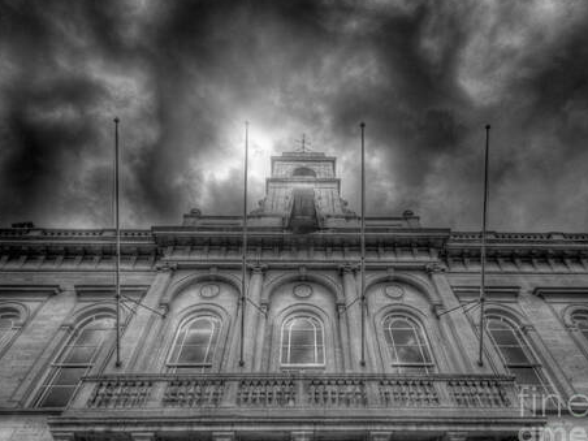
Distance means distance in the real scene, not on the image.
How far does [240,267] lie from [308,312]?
132 inches

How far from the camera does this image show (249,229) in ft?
52.4

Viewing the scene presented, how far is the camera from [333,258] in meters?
15.5

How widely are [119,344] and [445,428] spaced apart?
9094mm

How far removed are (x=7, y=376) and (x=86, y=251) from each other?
561cm

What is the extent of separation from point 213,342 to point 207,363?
91 centimetres

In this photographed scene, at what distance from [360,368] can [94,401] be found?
7.35 meters

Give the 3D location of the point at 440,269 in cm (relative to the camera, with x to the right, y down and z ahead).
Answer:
(583, 198, 1508)

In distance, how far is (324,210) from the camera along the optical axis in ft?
66.4

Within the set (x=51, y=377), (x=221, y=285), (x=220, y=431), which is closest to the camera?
(x=220, y=431)

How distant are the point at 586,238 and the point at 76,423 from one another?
20625 mm

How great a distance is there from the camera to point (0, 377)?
38.4 feet

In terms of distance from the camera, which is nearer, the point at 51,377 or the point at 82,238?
the point at 51,377

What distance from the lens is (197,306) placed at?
14.1 meters

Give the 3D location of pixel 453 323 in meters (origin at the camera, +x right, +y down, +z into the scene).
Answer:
(5.49, 3.55, 13.09)

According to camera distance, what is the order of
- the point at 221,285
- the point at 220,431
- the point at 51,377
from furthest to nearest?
the point at 221,285 > the point at 51,377 > the point at 220,431

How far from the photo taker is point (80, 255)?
1605 centimetres

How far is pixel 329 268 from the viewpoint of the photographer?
15130 mm

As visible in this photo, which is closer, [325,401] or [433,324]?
[325,401]

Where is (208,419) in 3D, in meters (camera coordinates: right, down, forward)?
(-1.97, 4.60, 8.69)

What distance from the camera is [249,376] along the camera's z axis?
9776mm

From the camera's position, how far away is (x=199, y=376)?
9902mm
